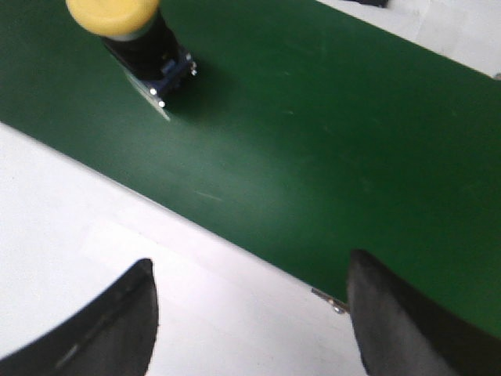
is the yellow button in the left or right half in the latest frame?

Left.

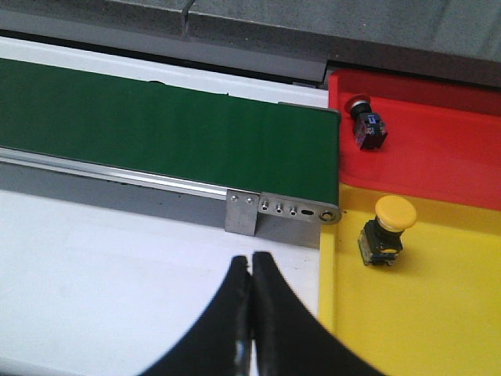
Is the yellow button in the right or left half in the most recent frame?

Right.

